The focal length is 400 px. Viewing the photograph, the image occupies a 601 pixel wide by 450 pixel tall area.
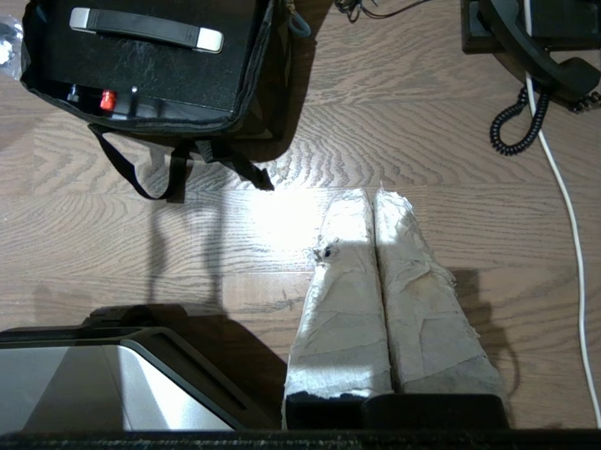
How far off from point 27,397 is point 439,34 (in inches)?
27.51

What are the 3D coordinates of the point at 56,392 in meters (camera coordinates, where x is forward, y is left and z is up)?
(0.408, 0.232, -0.161)

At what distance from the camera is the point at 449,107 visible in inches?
24.21

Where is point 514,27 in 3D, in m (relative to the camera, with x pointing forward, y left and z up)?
(0.524, -0.289, 0.267)

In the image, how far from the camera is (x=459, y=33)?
0.617 m

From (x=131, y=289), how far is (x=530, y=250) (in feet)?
2.056

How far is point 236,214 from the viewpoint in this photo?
0.653 metres

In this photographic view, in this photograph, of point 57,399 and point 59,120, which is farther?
point 59,120

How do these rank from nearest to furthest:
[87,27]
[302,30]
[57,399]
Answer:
[57,399] → [87,27] → [302,30]

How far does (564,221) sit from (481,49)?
11.56 inches

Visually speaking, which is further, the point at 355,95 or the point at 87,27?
the point at 355,95

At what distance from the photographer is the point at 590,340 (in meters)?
0.585

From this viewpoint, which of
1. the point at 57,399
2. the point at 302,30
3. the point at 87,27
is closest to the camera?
the point at 57,399

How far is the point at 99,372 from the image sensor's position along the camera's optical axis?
0.402m

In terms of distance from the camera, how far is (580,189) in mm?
584

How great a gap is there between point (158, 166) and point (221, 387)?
0.379 metres

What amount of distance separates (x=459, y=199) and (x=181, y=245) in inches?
17.34

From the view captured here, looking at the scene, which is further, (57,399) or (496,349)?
(496,349)

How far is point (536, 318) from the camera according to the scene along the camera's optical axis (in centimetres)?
59.1

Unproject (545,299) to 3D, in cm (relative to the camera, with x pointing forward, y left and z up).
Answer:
(59.0, -37.5, -11.4)

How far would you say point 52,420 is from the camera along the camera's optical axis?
16.10 inches

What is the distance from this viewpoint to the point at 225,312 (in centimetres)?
64.9

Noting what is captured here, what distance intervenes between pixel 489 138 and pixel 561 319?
30.0cm
